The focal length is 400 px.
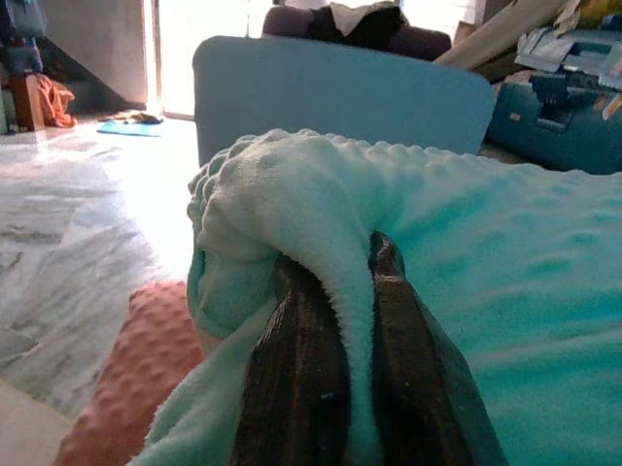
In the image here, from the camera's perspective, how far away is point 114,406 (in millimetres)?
303

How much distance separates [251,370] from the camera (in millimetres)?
64

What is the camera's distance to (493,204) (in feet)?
0.44

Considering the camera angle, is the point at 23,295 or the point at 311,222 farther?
the point at 23,295

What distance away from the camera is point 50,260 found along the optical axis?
109.4 centimetres

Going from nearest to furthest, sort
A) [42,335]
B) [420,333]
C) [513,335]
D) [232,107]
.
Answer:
[420,333] < [513,335] < [232,107] < [42,335]

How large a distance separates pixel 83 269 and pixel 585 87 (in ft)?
4.30

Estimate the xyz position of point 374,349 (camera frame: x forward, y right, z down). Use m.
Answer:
(0.064, 0.010, 0.019)

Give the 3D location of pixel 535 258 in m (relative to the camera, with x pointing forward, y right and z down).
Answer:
(0.113, 0.064, 0.008)

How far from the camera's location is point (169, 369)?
33.4 centimetres

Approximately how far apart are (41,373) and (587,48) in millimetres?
1347

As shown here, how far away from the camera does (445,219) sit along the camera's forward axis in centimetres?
12.3

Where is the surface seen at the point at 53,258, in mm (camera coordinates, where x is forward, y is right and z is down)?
(1107, -733, 74)

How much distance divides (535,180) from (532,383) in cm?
11.0

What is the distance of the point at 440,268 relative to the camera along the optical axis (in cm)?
11.1

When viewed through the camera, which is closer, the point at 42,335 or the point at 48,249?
the point at 42,335

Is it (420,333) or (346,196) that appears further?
(346,196)

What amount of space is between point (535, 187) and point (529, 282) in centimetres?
6.8

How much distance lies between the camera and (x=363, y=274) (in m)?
0.07

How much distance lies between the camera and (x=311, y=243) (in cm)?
7.5

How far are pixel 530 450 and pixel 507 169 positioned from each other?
126 millimetres

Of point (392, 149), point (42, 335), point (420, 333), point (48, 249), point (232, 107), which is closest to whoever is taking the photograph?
point (420, 333)

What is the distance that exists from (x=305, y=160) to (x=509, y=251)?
0.07 meters
